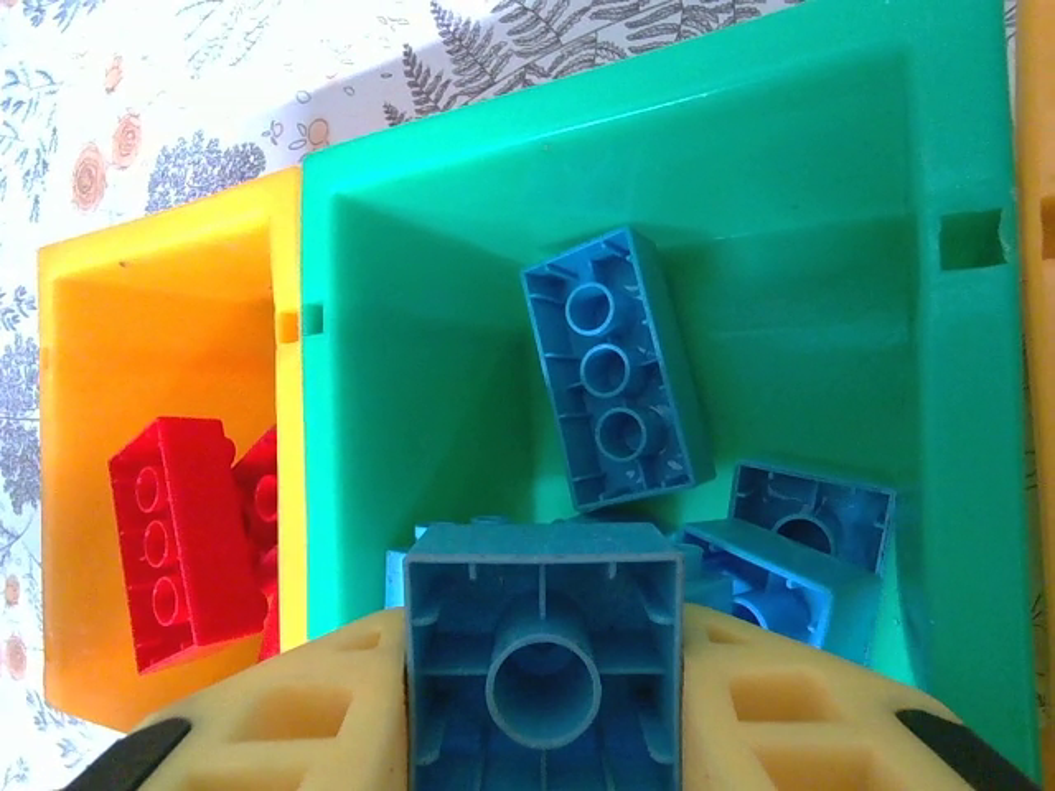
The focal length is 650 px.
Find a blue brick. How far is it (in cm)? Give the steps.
Position in the image: (544, 627)
Edge pixels: (407, 656), (679, 656)
Size in the image = 679 - 407 = 272 px
Actual size ≈ 3.1 cm
Depth = focal length × actual size / size in the image = 650 × 3.1 / 272 = 7.4 cm
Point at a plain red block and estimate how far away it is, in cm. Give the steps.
Position in the image: (195, 600)
Edge pixels: (170, 418), (203, 649)
Size in the image = √((203 - 170)² + (649 - 418)²) = 233 px
Actual size ≈ 6.3 cm
Depth = focal length × actual size / size in the image = 650 × 6.3 / 233 = 17.6 cm
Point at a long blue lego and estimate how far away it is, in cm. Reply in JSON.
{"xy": [841, 518], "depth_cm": 12.9}
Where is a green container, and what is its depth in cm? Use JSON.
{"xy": [808, 157], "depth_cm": 10.9}
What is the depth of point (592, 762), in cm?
7.6
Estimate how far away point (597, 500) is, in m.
0.155
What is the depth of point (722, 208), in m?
0.136
